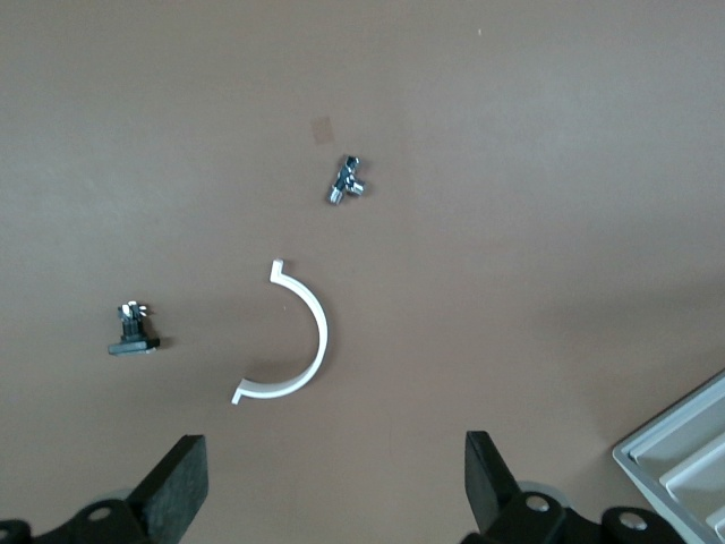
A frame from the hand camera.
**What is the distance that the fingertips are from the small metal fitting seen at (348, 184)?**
The straight-line distance between the gripper tips and the small metal fitting seen at (348, 184) is 0.400 m.

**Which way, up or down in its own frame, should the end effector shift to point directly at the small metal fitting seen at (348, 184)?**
For pointing at the small metal fitting seen at (348, 184), the required vertical shift in the tool frame is up.

